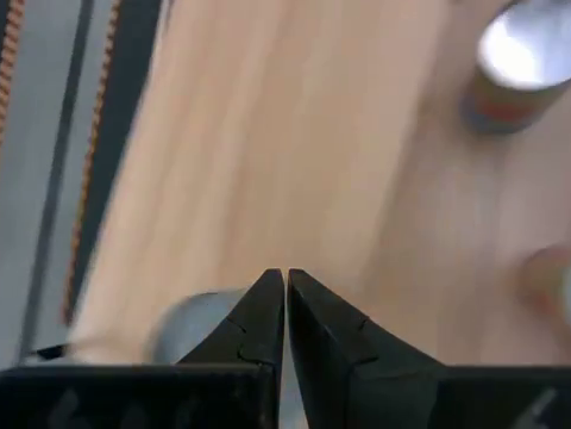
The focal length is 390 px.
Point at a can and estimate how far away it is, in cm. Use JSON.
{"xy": [540, 48], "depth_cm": 25.1}
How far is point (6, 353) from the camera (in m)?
1.656
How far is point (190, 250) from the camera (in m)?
0.271
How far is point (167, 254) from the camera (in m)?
0.278
